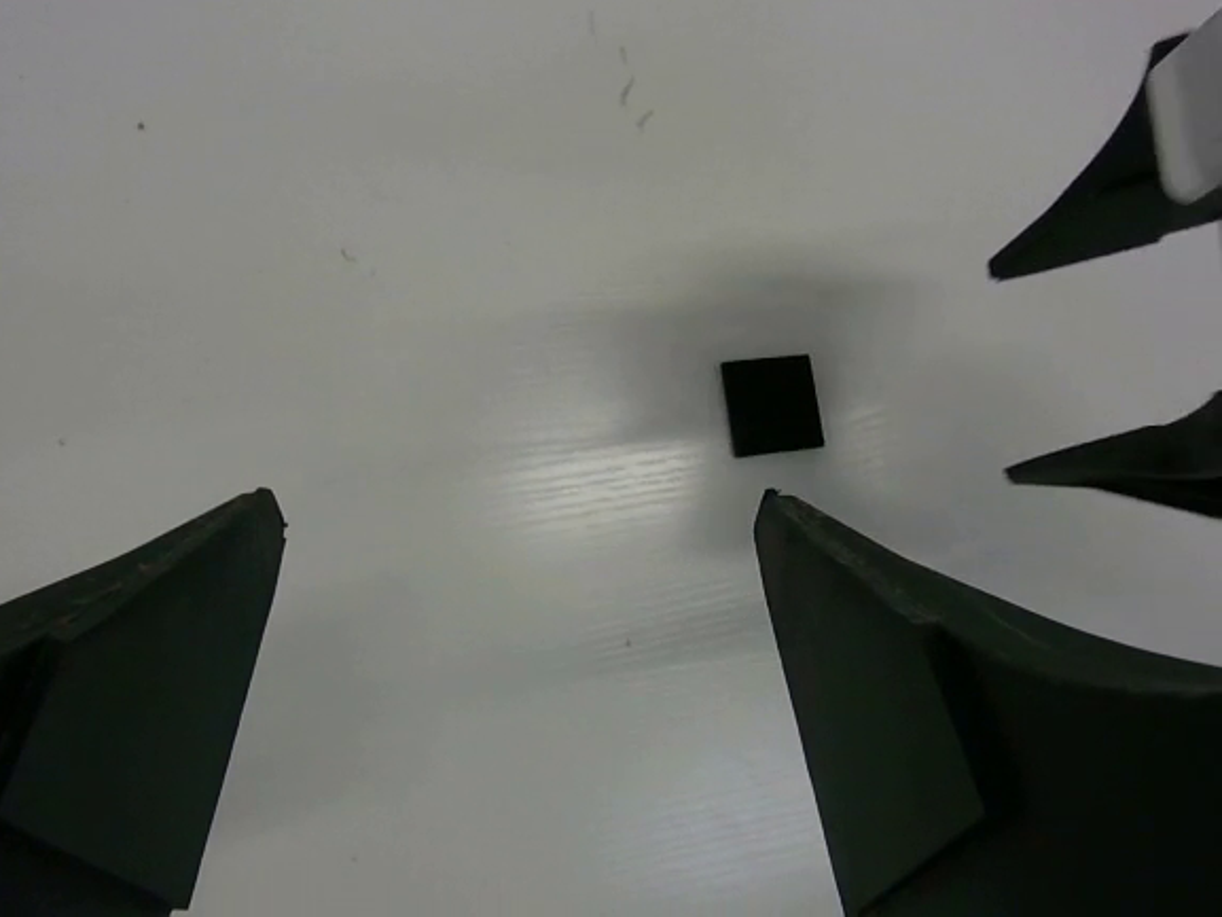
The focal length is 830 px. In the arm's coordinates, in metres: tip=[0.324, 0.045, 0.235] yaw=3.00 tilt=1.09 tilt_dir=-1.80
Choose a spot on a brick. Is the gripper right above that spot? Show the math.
Brick: pixel (771, 405)
Going straight down, the gripper lands at: (452, 559)
Offset right in the image ≈ 0.157 m
Offset up in the image ≈ 0.075 m
Image right, in the arm's axes = (cos(yaw), sin(yaw)) = (cos(3.00), sin(3.00)) = (-0.990, 0.141)
Image up, in the arm's axes = (-sin(yaw), cos(yaw)) = (-0.141, -0.990)
Move = offset right × image right + offset up × image up = 0.157 × (-0.990, 0.141) + 0.075 × (-0.141, -0.990) = (-0.166, -0.052) m
Target = tip + move = (0.324, 0.045) + (-0.166, -0.052) = (0.158, -0.007) m
Distance to move = √((-0.166)² + (-0.052)²) = 0.174 m
Lined up (within 0.02 m)? 0.174 ≥ 0.02, so no
